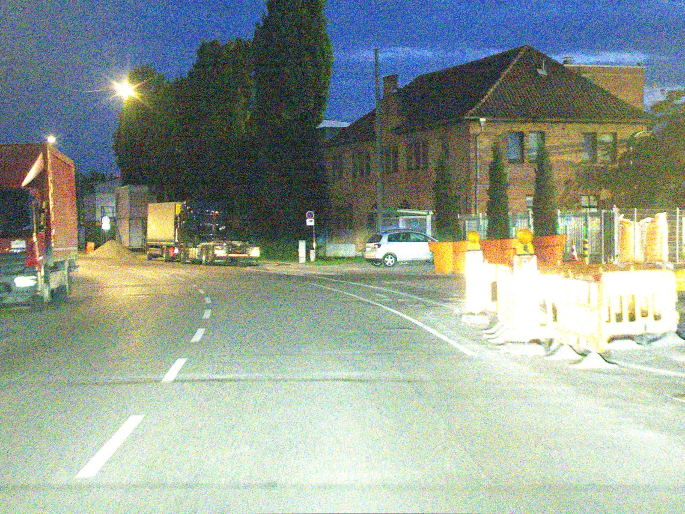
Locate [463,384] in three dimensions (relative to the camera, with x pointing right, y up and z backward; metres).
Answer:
(1.24, -1.30, -15.11)

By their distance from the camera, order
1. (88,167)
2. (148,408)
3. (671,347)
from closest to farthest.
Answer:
1. (148,408)
2. (671,347)
3. (88,167)

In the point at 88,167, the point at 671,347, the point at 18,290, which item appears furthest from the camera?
the point at 88,167

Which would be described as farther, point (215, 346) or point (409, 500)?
point (215, 346)

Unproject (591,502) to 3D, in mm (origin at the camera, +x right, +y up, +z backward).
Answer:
(1438, -1408, -8458)

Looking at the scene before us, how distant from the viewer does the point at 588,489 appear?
885cm

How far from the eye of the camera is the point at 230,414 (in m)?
12.4

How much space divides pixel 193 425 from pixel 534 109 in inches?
2373

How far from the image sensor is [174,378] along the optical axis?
15.8m

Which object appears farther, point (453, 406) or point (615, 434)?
point (453, 406)

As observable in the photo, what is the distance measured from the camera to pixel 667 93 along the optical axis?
219ft

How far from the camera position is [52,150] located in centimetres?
3161

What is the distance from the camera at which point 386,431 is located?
449 inches

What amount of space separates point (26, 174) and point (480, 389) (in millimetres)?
18184

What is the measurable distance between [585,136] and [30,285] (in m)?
45.6

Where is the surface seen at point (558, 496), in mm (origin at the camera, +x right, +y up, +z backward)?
(1266, -1395, -8605)

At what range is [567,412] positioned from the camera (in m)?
12.8

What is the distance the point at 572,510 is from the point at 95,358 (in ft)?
36.4

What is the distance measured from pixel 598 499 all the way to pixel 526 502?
1.44 feet

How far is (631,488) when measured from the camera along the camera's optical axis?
351 inches

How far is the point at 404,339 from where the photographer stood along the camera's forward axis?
21.5 metres

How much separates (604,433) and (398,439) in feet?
5.45

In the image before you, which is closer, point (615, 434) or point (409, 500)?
point (409, 500)
